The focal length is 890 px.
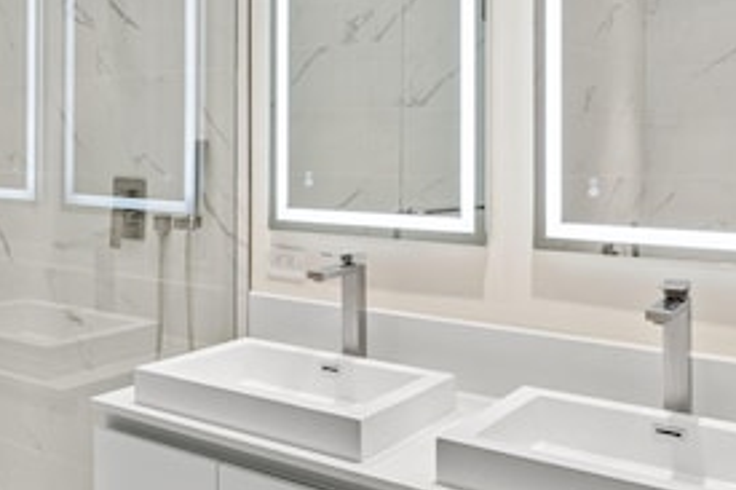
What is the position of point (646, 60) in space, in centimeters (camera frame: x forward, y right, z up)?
(195, 58, 39)

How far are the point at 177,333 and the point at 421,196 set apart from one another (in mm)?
745

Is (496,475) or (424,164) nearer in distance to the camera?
(496,475)

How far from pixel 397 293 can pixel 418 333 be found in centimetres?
14

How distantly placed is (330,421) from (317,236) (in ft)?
2.50

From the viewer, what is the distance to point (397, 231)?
228 centimetres

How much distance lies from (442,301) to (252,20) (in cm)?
95

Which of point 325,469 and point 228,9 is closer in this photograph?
point 325,469

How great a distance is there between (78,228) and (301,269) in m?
0.60

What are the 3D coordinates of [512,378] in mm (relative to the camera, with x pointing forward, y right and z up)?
(2084, 311, -292)

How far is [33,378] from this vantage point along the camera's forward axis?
6.65ft

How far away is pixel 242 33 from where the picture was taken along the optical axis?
248 cm

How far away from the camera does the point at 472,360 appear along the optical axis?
2.13 metres

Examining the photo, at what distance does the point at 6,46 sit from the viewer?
6.11ft

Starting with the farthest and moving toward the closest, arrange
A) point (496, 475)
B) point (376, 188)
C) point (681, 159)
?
point (376, 188)
point (681, 159)
point (496, 475)

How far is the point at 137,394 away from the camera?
2.03 m

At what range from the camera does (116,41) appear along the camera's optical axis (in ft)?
7.03

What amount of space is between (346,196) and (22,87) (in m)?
0.87

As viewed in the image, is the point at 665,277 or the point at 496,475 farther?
the point at 665,277

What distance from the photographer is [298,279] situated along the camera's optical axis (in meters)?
2.44

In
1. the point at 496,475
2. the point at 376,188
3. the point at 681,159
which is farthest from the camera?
the point at 376,188

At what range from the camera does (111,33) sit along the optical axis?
2125 millimetres

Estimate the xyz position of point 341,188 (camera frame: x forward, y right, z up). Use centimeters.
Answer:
(236, -8, 15)
